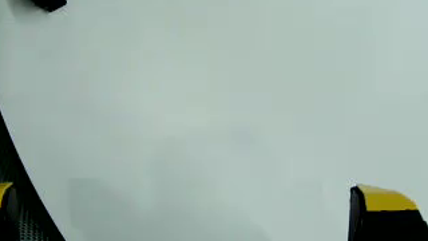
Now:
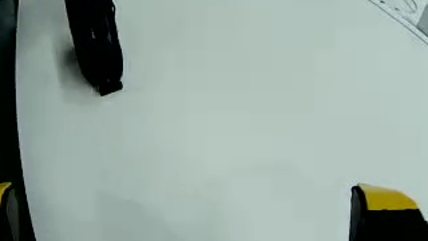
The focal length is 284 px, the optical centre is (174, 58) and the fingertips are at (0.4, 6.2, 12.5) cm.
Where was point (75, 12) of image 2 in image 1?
out of view
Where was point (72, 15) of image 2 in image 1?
out of view
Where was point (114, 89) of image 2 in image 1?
[60, 5]
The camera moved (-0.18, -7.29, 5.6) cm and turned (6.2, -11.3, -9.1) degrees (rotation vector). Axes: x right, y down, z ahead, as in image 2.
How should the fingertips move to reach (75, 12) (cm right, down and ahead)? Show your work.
Match in image 1: out of view, so can't triangulate
Estimated depth ~ 27.1 cm
Right of the camera ~ -9.9 cm
Down from the camera ~ -4.6 cm
From the fingertips = (right, down, depth) - fingertips = (-9.9, -4.6, 27.1) - (0.4, 6.2, 12.5) = (-10.3, -10.8, 14.6) cm
If I closed now, would that point be between the fingertips? no
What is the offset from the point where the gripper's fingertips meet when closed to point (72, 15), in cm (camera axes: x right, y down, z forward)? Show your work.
Match in image 1: out of view, so can't triangulate
Estimated depth ~ 27.6 cm
Right of the camera ~ -10.4 cm
Down from the camera ~ -4.4 cm
From the fingertips = (right, down, depth) - fingertips = (-10.4, -4.4, 27.6) - (0.4, 6.2, 12.5) = (-10.8, -10.6, 15.1) cm
If I closed now, would that point be between the fingertips? no
